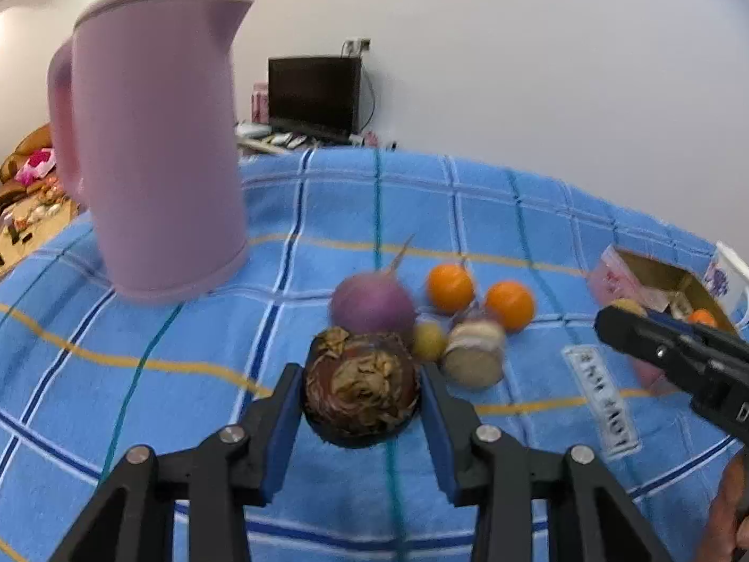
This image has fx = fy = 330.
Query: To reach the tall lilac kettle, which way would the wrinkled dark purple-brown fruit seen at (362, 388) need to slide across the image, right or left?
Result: left
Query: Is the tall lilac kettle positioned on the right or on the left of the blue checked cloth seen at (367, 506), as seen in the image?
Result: left
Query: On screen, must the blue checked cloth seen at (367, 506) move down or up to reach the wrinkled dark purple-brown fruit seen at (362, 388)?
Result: up
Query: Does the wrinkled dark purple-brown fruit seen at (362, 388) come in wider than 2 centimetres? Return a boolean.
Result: true
